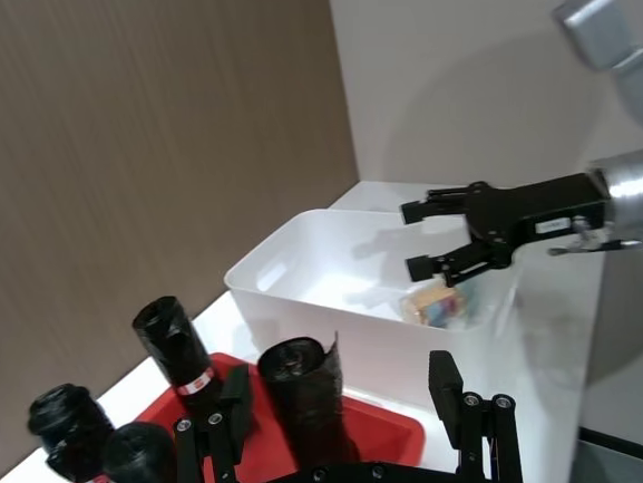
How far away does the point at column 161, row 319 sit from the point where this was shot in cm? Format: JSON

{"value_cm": 36.6}

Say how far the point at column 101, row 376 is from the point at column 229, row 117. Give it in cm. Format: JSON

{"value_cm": 39.4}

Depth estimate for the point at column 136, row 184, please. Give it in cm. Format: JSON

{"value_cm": 55.0}

